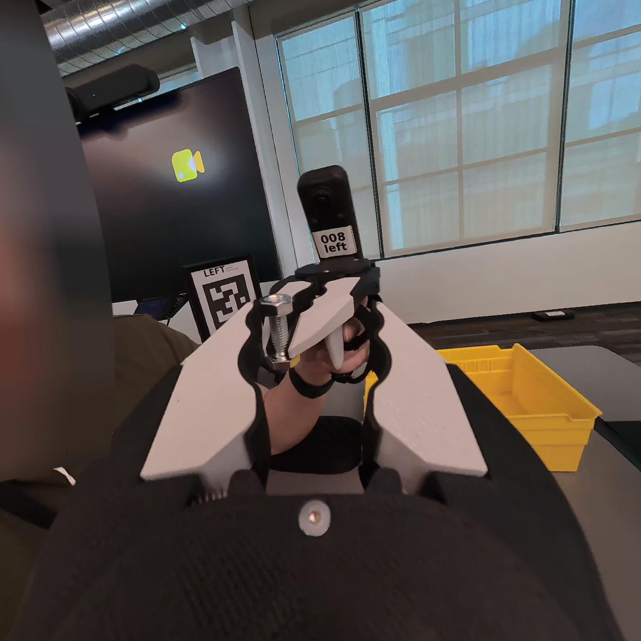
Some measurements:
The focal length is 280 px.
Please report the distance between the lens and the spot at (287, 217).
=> about 2838 mm
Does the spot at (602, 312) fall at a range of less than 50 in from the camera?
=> no
